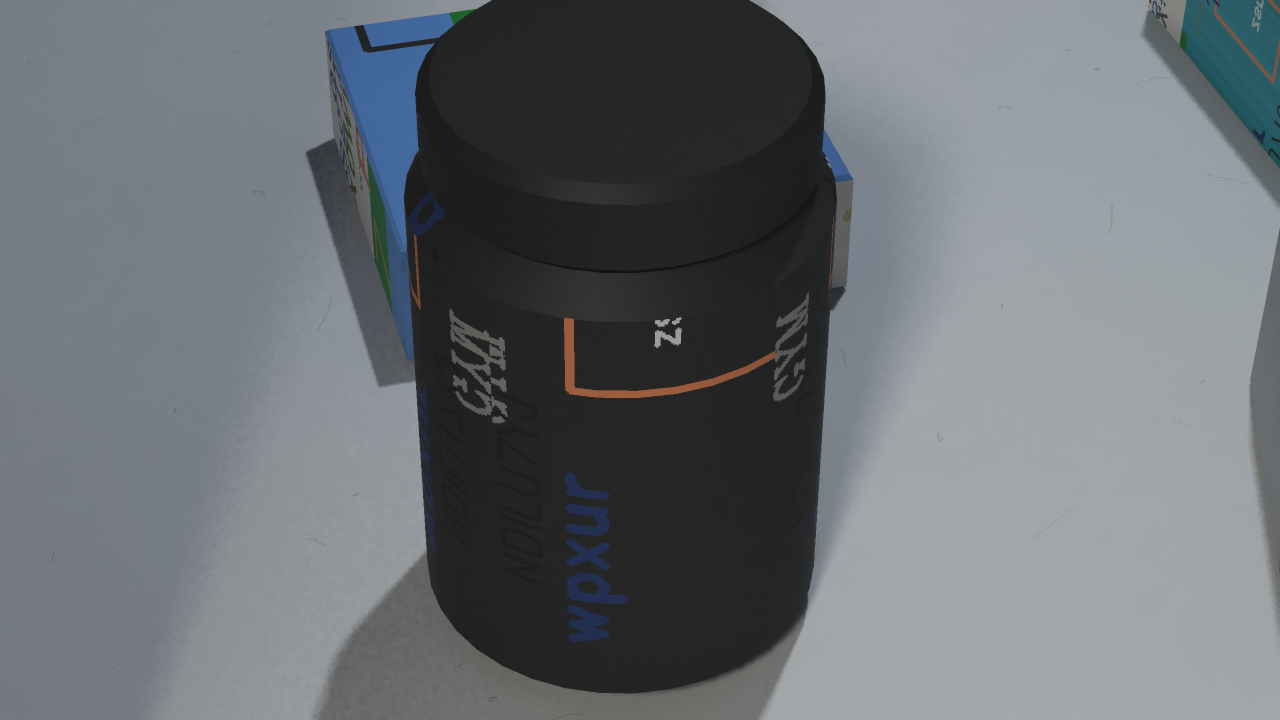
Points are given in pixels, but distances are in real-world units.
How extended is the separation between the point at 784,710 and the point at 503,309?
0.291 ft

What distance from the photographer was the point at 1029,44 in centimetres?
56.4

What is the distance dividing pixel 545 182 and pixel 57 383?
0.507 feet

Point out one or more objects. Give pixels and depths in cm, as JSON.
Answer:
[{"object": "jar", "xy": [620, 333], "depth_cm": 36.4}]

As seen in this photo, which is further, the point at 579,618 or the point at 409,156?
the point at 409,156

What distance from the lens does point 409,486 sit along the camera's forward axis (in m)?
0.455

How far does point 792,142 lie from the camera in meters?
0.363

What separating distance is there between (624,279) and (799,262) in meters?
0.026

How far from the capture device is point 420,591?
1.426ft

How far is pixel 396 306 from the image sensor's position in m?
0.482

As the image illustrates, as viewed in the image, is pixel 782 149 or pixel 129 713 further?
pixel 129 713

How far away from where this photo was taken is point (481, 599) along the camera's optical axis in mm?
408

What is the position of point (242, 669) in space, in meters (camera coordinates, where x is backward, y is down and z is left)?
(-0.421, 0.049, 0.063)

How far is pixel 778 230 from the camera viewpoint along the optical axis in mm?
372

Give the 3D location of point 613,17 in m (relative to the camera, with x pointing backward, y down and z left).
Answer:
(-0.385, -0.050, 0.004)

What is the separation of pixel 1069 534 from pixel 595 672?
91 millimetres

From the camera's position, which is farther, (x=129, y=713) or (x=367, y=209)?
(x=367, y=209)

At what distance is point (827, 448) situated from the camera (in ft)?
1.518
